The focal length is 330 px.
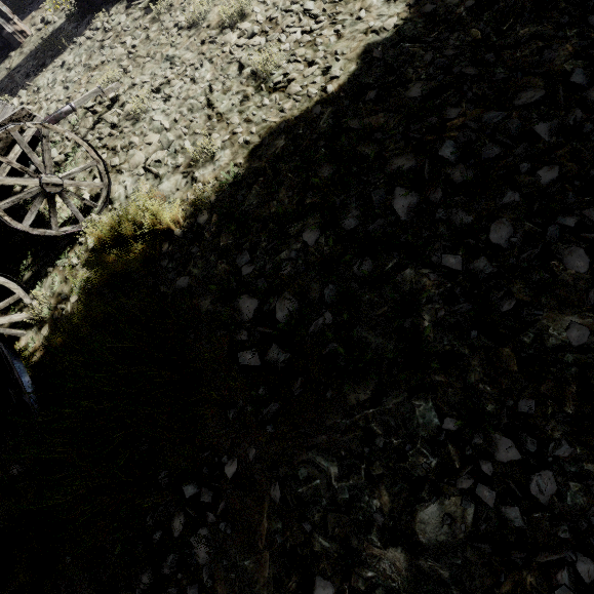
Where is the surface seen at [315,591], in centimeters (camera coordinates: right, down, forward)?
(11, 177, 201)

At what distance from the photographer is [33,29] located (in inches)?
273

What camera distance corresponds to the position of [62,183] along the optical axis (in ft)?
12.0

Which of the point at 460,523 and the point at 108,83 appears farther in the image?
the point at 108,83

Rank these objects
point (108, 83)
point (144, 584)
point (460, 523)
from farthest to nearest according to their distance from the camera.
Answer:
point (108, 83), point (144, 584), point (460, 523)

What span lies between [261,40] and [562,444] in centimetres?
495

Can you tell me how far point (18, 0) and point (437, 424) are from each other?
12.0 m

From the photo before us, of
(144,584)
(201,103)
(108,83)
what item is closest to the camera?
(144,584)

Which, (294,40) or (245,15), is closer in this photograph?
(294,40)

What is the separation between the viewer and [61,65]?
592 cm

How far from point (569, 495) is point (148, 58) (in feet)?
21.9

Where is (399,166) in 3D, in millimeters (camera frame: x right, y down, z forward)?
(854, -1084, 2690)

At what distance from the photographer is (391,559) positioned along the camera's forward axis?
1.94 metres

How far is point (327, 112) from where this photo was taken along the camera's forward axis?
129 inches

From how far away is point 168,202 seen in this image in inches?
146

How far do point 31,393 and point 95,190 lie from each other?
2.72 m

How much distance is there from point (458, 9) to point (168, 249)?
12.2 feet

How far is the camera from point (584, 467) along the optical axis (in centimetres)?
175

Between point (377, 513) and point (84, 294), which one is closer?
point (377, 513)

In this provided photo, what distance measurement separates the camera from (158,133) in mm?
4206

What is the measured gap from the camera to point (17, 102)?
6.04m

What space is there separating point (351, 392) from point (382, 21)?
3810 millimetres

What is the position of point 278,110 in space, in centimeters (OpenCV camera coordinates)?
(-20, -204, 354)
